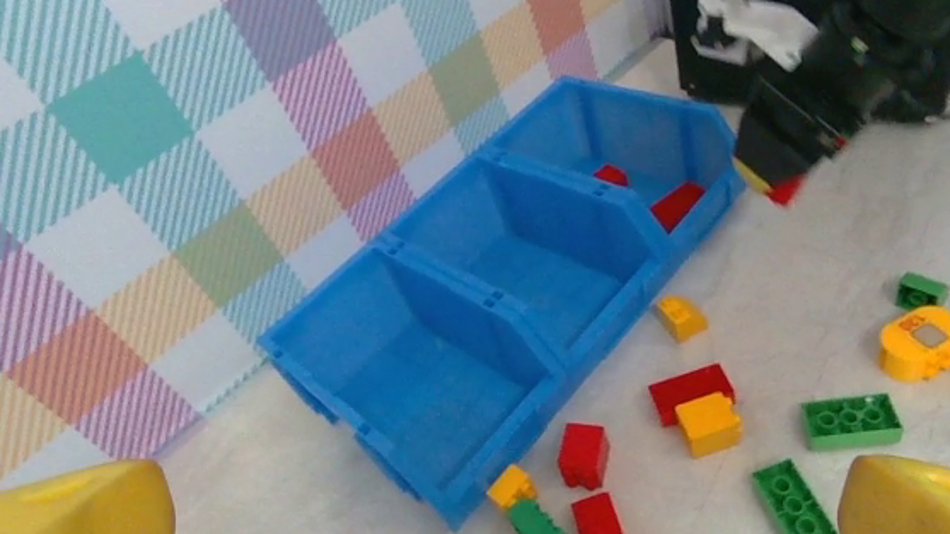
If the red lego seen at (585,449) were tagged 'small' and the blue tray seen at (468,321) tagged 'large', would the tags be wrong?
No.
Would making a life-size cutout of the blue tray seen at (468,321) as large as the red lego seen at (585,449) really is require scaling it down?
Yes.
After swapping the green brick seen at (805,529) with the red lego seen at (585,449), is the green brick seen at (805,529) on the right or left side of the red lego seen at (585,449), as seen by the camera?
Left.
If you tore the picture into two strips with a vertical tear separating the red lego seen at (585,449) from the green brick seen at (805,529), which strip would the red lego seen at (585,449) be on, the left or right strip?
Left.
